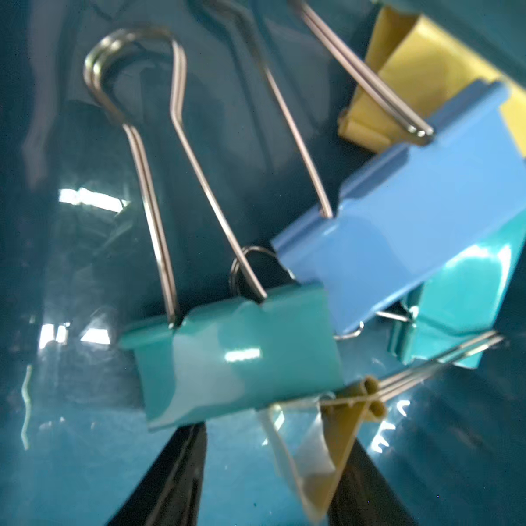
Which sideways nudge to the teal clip at pixel <247, 355> is the risky one with the blue clip at pixel <426, 200> nearby, right or left from the camera's view?
Right.

Scanning upward from the bottom edge of the image, which of the yellow clip at pixel <426, 64> or the blue clip at pixel <426, 200> do you hit last?
The yellow clip.

After rotating the frame by 180°, which direction from the yellow clip at pixel <426, 64>, right or left, would you look to find the teal clip at pixel <247, 355>?
Right.

